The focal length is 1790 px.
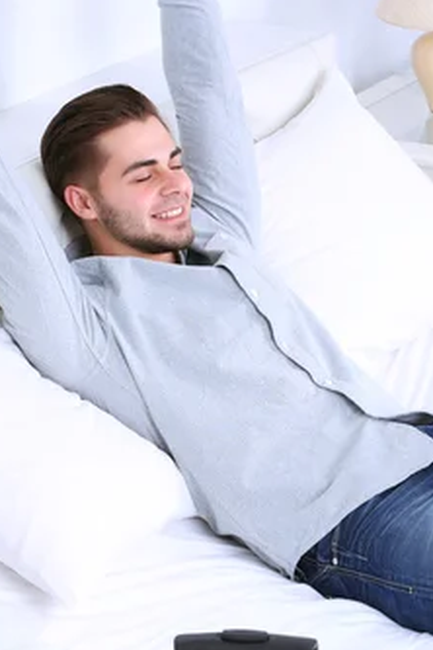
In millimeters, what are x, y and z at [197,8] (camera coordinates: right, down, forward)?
(-27, -453, 2604)

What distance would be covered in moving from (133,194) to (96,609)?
0.61 m

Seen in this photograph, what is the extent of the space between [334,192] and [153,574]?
846 millimetres

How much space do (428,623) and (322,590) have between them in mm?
165

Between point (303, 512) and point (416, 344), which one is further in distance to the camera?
point (416, 344)

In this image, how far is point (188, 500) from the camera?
223cm

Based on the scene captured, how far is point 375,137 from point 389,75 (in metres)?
0.84

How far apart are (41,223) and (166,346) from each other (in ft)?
0.76

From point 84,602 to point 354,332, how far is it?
731 millimetres

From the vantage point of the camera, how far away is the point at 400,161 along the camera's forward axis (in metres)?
2.89

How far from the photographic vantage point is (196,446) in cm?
226

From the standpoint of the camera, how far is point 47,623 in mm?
2042

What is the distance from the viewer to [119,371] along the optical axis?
2.29 meters

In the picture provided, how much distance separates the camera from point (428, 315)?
274cm

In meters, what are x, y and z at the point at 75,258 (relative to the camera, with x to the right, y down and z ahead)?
(-0.20, -0.09, 2.51)

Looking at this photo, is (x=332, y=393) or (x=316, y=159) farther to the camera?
(x=316, y=159)

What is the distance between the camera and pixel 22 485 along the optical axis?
2088 mm

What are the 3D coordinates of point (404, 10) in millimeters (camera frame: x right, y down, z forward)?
(326, -544, 3154)

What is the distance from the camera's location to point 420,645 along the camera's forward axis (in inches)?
80.7

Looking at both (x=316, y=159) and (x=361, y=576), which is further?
(x=316, y=159)

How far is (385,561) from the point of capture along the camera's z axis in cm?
215
